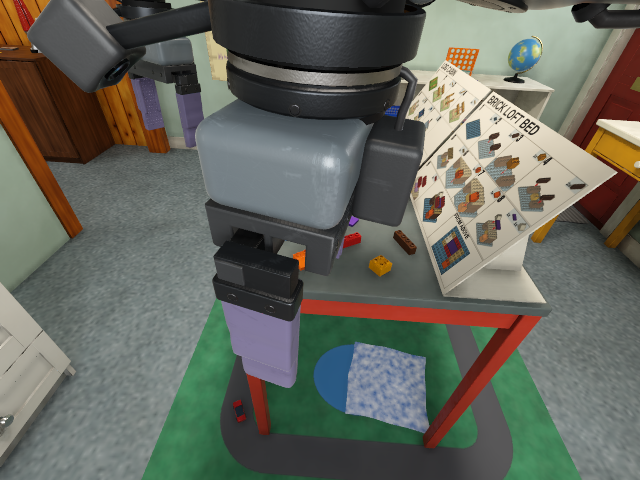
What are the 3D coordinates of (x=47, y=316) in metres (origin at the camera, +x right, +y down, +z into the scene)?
(-1.229, 0.345, 1.376)

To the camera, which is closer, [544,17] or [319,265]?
[319,265]

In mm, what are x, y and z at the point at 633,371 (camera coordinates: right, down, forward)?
(1332, 559, 1296)

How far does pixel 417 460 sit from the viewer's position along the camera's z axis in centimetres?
101.1

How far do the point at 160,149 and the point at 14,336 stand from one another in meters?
2.17

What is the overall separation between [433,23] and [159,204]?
229.8cm

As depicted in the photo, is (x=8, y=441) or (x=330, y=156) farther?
(x=8, y=441)

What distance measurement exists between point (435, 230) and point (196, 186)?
207.1cm

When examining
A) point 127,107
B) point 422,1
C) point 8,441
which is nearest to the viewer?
point 422,1

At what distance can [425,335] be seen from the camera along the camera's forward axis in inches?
54.61

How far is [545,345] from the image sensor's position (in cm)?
137.6

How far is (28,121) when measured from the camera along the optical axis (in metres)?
2.29

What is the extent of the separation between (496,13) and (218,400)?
2.84 meters

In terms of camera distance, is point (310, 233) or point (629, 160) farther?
point (629, 160)

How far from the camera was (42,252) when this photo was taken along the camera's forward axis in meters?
1.62

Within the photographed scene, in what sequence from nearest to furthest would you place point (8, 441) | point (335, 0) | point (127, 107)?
point (335, 0) → point (8, 441) → point (127, 107)

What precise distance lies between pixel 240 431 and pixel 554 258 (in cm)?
195.5

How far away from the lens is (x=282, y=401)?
1.14m

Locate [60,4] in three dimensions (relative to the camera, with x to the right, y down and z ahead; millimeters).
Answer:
(-85, -77, 100)

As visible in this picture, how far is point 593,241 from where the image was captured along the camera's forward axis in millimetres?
2004

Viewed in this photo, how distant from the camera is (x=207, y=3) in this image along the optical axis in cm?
10.0

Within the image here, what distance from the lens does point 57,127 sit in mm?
2304

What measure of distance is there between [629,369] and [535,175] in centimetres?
141.2
